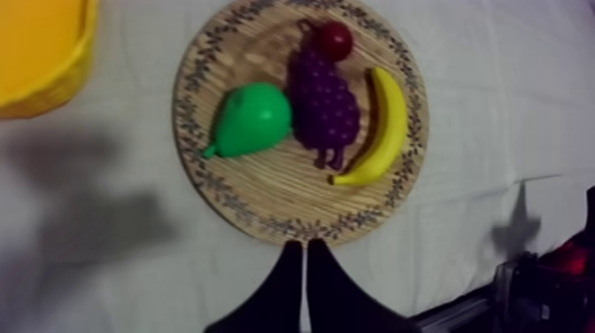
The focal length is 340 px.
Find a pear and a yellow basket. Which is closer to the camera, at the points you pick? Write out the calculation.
Pear: at (252, 126), depth ≈ 32.3 cm
Yellow basket: at (57, 84), depth ≈ 22.5 cm
Compare the depths: 22.5 < 32.3
Answer: yellow basket
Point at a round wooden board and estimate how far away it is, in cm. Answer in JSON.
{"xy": [265, 188], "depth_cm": 37.9}
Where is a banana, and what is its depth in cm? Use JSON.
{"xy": [373, 166], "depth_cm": 39.4}
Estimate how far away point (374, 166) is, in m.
0.394
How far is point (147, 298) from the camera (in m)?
0.340
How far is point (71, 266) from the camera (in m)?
0.310
